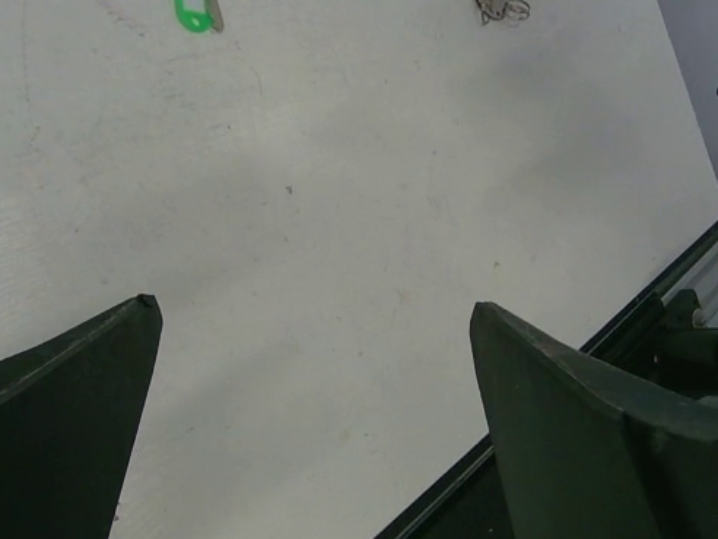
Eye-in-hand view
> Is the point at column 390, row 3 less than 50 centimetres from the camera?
Yes.
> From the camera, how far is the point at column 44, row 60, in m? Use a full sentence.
Measured from the camera, the point at column 44, row 60 is 0.276 metres away.
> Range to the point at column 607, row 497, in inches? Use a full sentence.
The point at column 607, row 497 appears at a camera distance of 3.1 inches.
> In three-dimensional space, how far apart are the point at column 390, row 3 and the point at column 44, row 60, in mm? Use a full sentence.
The estimated distance from the point at column 44, row 60 to the point at column 390, row 3 is 250 millimetres.
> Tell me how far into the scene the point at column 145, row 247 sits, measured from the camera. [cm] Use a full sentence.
The point at column 145, row 247 lies at roughly 29.8 centimetres from the camera.
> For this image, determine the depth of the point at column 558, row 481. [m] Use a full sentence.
The range from the camera to the point at column 558, row 481 is 0.096 metres.
